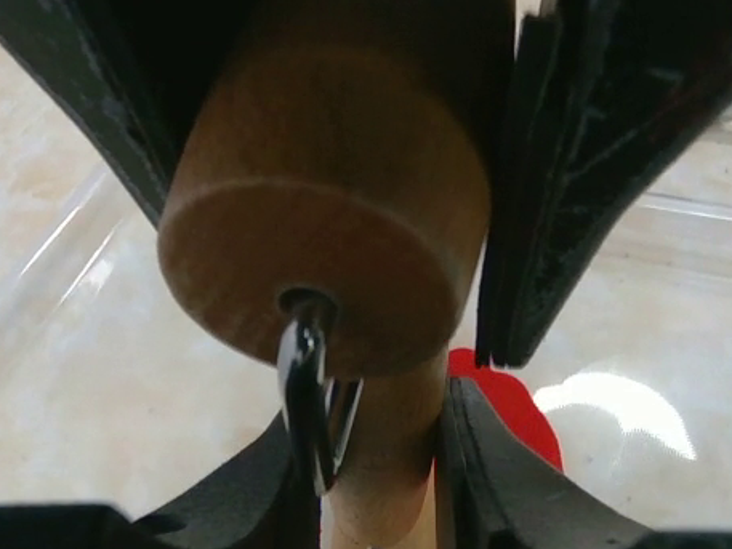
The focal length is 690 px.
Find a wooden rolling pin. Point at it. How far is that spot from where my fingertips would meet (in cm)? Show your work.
Where the fingertips would meet: at (390, 391), depth ≈ 14.9 cm
Wooden rolling pin: at (330, 184), depth ≈ 5.1 cm
Forward = object depth - fingertip depth = 5.1 - 14.9 = -9.8 cm
Right of the fingertips ≈ -0.4 cm
Down from the fingertips ≈ -2.8 cm
Total distance = sqrt(forward^2 + right^2 + down^2) = sqrt((-9.8)^2 + (-0.4)^2 + (-2.8)^2) = 10.2 cm
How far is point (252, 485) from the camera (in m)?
0.088
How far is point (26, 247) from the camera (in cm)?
34.5
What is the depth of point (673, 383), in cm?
23.5
